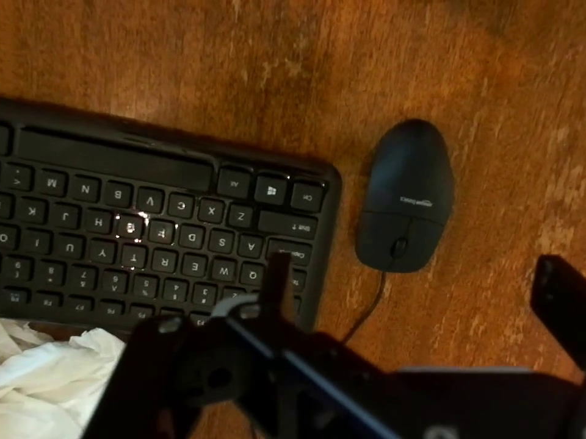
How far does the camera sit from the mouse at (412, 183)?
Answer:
around 11.1 in
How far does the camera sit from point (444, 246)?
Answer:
around 12.8 in
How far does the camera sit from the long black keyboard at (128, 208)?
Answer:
around 11.3 in
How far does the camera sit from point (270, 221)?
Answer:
around 11.5 in
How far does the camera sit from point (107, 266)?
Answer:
around 11.6 in
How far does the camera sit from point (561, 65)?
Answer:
around 11.6 in
